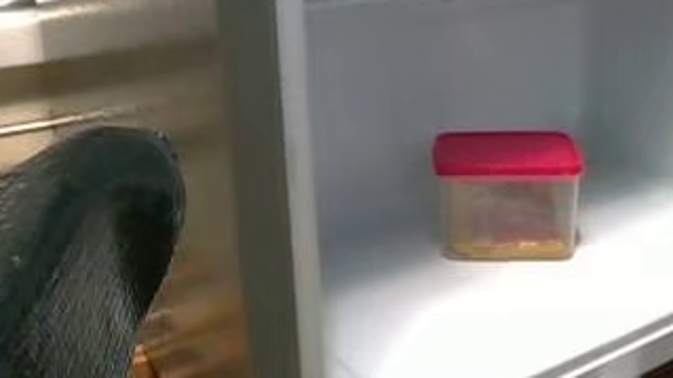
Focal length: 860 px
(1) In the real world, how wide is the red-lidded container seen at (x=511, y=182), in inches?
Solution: 3.3 inches.
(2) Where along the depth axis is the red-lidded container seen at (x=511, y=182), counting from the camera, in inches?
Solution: 20.7 inches.
